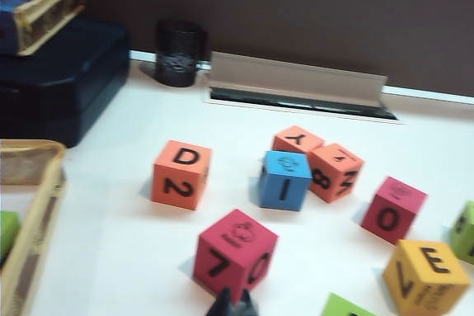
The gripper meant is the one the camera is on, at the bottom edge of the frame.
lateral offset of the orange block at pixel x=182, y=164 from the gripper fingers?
The side offset from the fingertips to the orange block at pixel x=182, y=164 works out to 85 millimeters left.
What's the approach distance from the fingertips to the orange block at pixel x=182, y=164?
The approach depth from the fingertips to the orange block at pixel x=182, y=164 is about 270 millimeters.
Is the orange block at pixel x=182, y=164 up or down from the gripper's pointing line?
To aim directly at the orange block at pixel x=182, y=164, the end effector must shift, in its own frame, down.
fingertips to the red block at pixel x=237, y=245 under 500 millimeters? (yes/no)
yes
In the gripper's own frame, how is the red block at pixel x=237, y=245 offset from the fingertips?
In the end effector's own frame, reaching the red block at pixel x=237, y=245 takes a move of 21 millimeters left, 138 millimeters down and 170 millimeters forward.
